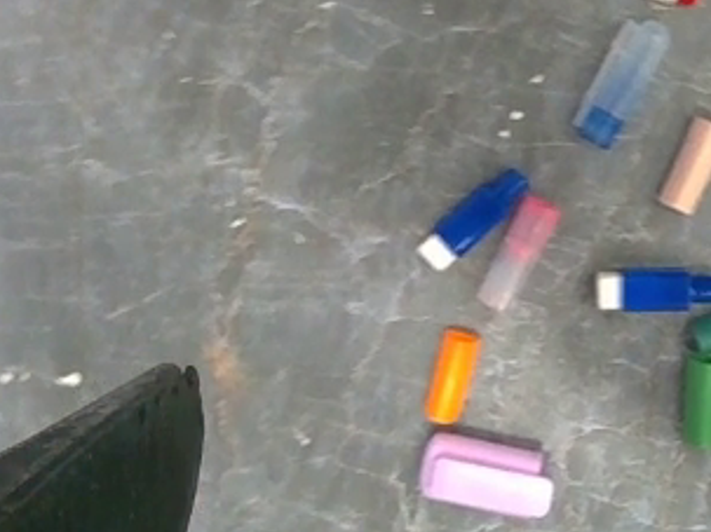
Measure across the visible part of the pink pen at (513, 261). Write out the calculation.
True size ≈ 3.9 cm
Edge pixels: (491, 307), (544, 201)
Size in the image = √((544 − 491)² + (307 − 201)²) = 119 px
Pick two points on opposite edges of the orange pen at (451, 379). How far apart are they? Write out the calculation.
True size ≈ 3.3 cm
Edge pixels: (440, 421), (465, 329)
Size in the image = √((465 − 440)² + (421 − 329)²) = 95 px
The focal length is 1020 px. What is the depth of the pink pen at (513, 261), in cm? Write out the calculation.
Distance = focal length × true size / size in the image = 1020 × 3.9 / 119 = 33.4 cm
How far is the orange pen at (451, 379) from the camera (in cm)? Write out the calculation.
Distance = focal length × true size / size in the image = 1020 × 3.3 / 95 = 35.4 cm
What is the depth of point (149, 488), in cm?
12.7
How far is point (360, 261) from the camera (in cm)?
34.7
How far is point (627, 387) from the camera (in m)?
0.35
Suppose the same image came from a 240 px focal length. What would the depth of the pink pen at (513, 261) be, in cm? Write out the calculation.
Distance = focal length × true size / size in the image = 240 × 3.9 / 119 = 7.9 cm
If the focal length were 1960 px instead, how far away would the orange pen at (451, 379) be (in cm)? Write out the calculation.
Distance = focal length × true size / size in the image = 1960 × 3.3 / 95 = 68.1 cm
